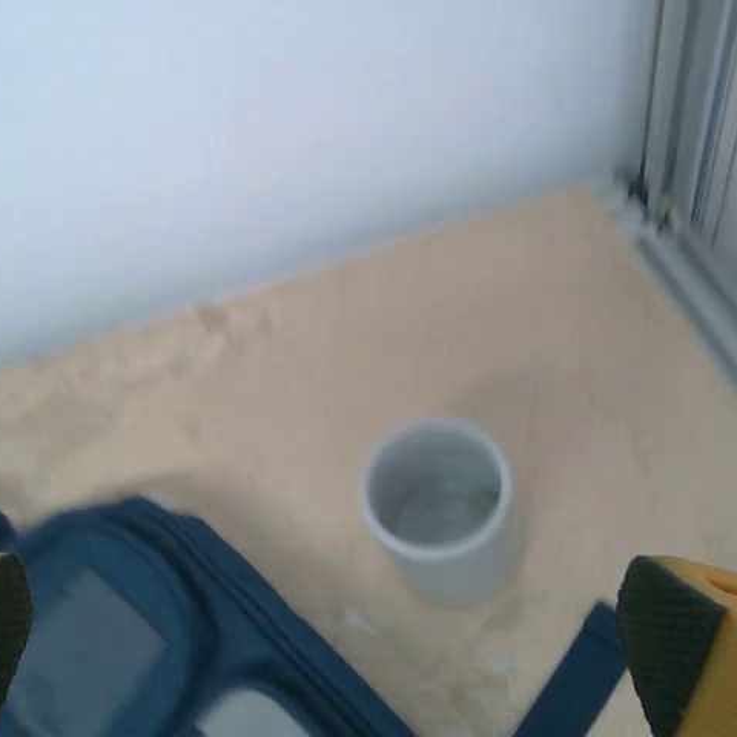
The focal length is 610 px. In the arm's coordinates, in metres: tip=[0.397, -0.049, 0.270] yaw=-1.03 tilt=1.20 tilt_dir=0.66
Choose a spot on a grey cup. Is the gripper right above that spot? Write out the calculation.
Grey cup: pixel (438, 505)
Going straight down, the gripper lands: below the image
Error right in the image ≈ -0.001 m
Error up in the image ≈ 0.126 m
Image right, in the arm's axes = (cos(yaw), sin(yaw)) = (cos(-1.03), sin(-1.03)) = (0.515, -0.857)
Image up, in the arm's axes = (-sin(yaw), cos(yaw)) = (0.857, 0.515)
Move = error right × image right + error up × image up = -0.001 × (0.515, -0.857) + 0.126 × (0.857, 0.515) = (0.107, 0.066) m
Target = tip + move = (0.397, -0.049) + (0.107, 0.066) = (0.504, 0.017) m
Length of the move = √(0.107² + 0.066²) = 0.126 m
Lined up (within 0.02 m)? 0.126 ≥ 0.02, so no
